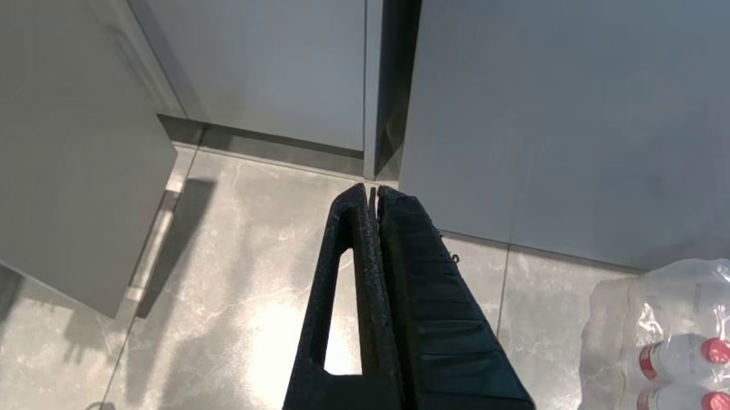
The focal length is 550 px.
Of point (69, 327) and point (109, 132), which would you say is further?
point (69, 327)

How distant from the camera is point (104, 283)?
73.6cm

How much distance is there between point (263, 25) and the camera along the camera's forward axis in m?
0.656

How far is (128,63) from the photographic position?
2.527 ft

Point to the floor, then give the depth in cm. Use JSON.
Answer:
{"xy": [227, 292], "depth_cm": 86.5}

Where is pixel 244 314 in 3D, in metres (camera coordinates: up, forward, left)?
(-0.174, 0.854, 0.193)

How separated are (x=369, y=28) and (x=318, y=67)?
0.336ft

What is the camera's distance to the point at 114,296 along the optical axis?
76.7 centimetres

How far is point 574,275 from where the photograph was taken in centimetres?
89.6

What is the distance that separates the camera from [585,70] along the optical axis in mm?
517

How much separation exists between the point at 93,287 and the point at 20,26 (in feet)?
1.141

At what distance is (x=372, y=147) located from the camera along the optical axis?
2.805 feet

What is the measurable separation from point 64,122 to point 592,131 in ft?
1.897

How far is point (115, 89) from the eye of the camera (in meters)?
0.688

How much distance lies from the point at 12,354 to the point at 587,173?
0.883 metres

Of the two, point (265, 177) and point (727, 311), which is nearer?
point (727, 311)

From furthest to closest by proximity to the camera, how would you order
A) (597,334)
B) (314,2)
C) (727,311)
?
(597,334), (727,311), (314,2)

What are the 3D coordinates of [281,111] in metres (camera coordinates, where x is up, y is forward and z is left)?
(0.139, 0.818, 0.126)
